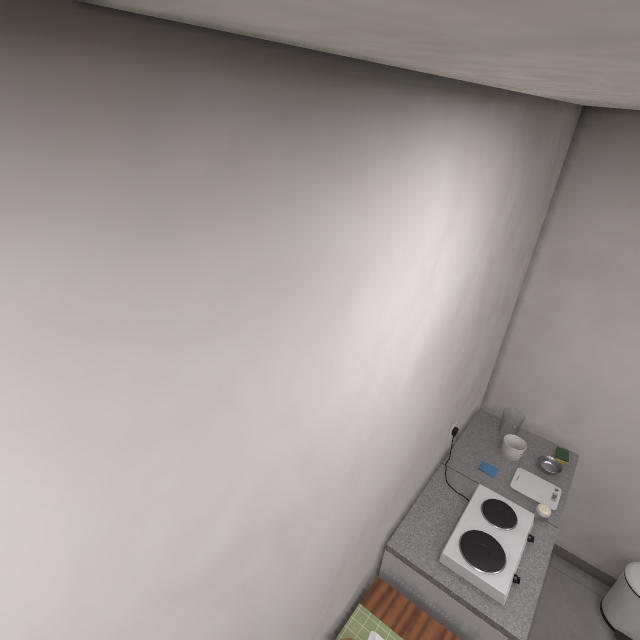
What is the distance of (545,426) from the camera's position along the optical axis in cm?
253.1

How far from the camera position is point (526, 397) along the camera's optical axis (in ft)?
8.341

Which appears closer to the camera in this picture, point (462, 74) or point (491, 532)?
point (462, 74)

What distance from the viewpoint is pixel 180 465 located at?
557mm

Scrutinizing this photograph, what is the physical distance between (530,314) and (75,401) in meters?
2.425

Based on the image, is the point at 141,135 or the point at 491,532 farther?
the point at 491,532

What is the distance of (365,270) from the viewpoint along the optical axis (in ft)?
2.565

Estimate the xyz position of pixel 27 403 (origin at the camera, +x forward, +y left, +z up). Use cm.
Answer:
(36.5, 25.5, -7.3)

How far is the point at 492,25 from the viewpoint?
9.46 inches

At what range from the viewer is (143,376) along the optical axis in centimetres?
45.6

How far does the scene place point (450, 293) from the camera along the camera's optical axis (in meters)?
1.281

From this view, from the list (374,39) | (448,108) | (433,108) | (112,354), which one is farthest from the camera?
(448,108)

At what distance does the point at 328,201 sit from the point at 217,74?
9.76 inches

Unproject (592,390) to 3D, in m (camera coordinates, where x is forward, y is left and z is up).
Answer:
(2.299, -1.494, -0.387)

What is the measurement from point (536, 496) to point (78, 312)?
231.3cm

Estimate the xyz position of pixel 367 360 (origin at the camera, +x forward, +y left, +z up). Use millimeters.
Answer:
(944, -107, -91)

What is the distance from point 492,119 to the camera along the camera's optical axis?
1.036 m

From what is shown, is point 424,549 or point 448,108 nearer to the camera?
point 448,108

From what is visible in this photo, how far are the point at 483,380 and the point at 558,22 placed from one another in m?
2.454

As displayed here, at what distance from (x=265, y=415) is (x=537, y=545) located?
5.900 feet

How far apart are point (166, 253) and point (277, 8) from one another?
24.7cm

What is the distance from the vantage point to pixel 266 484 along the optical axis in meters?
0.769

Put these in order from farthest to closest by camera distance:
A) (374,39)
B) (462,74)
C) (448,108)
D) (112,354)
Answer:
1. (448,108)
2. (462,74)
3. (112,354)
4. (374,39)
